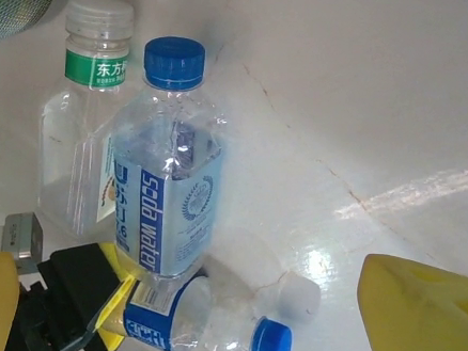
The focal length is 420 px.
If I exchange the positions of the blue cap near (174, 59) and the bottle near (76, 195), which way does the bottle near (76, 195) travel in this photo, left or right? Right
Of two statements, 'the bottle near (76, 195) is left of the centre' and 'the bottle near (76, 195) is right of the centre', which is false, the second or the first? The second
